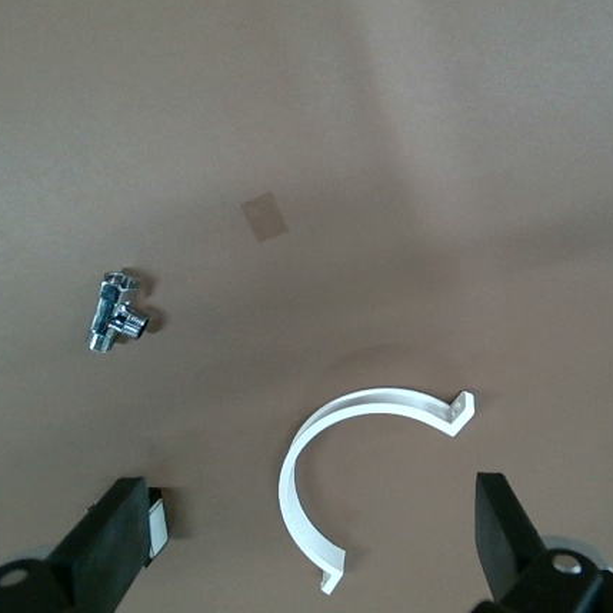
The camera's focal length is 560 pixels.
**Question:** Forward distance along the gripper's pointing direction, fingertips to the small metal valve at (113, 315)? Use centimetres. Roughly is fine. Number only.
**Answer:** 24

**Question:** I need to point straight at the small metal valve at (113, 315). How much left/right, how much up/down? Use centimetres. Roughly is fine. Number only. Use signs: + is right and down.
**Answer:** [-16, -1]

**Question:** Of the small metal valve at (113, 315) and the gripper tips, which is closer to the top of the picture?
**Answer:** the small metal valve at (113, 315)

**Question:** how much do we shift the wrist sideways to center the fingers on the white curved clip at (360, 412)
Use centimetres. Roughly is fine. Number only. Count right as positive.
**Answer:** +2

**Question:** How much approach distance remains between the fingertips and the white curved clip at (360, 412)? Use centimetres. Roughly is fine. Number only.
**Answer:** 23

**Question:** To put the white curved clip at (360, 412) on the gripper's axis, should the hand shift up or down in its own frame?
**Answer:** down

